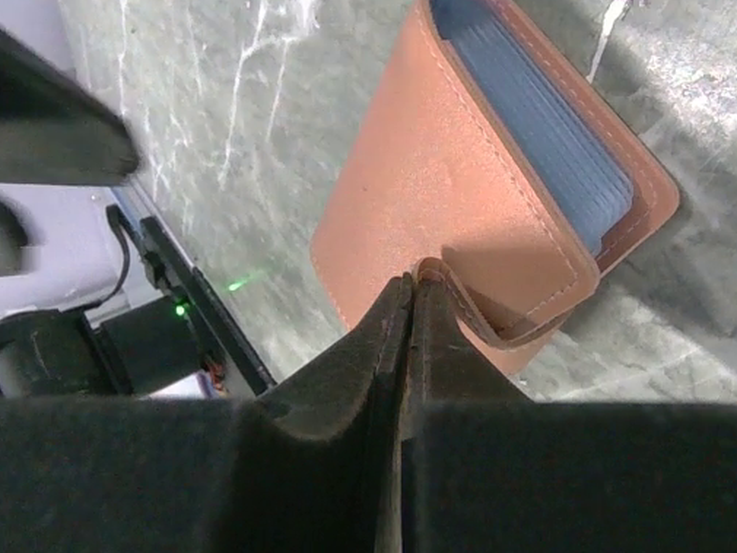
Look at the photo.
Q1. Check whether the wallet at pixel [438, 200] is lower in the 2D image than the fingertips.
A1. no

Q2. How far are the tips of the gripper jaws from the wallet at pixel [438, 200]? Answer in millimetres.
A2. 22 mm

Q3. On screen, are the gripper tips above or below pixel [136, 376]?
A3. above

